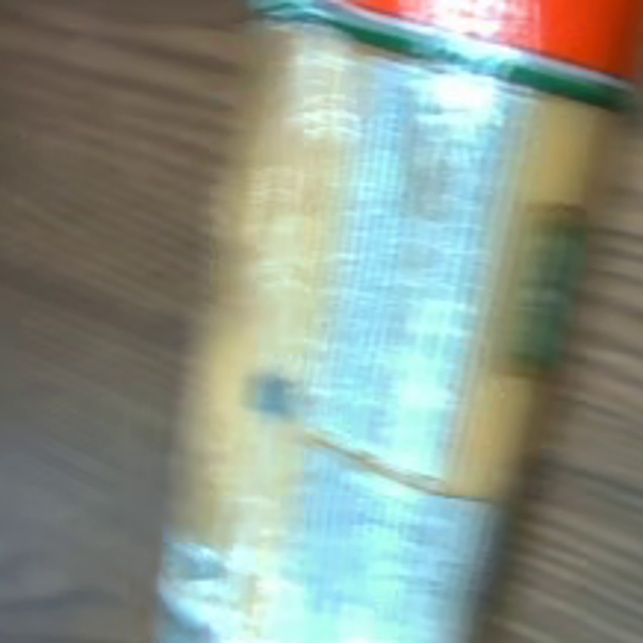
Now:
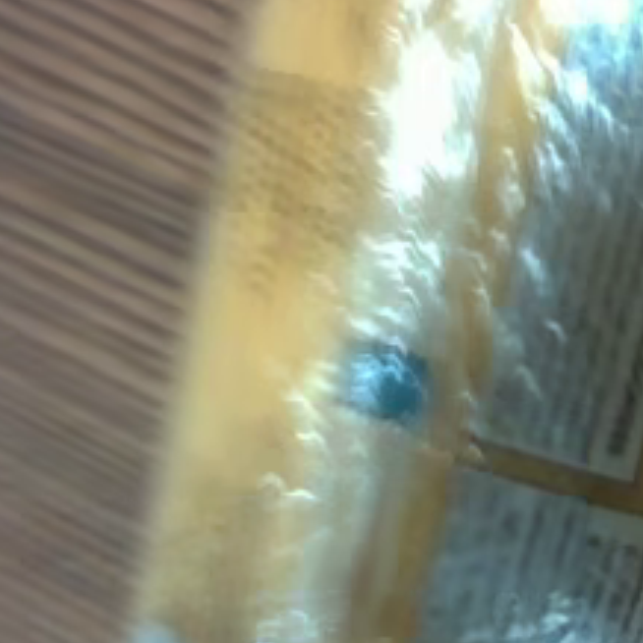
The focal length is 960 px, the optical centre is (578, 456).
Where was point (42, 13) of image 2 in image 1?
[201, 265]
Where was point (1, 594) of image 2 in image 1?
hidden
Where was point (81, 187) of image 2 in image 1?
hidden
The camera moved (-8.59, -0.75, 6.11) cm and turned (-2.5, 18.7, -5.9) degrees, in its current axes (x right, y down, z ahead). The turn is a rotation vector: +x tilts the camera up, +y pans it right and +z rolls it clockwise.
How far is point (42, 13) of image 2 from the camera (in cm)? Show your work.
In image 1: (201, 265)
Lens distortion: small
With the camera's turn undone = (201, 265) rotated by (2.5, -18.7, 5.9) degrees = (-207, 110)
Parallax in x = -207 - 42 = -249 px
Pixels from centre = -207 - 578 = -785 px
Depth = (focal length · move right - pixels from centre · move ahead) / parallax = (960 · (-8.59) - (-785) · 6.11) / (-249) = (-8246.4 - (-4796.35)) / (-249) = -3450.05 / (-249) = 13.9 cm
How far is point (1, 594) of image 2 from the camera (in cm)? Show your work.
In image 1: hidden, so can't triangulate
Depth ≈ 15.9 cm
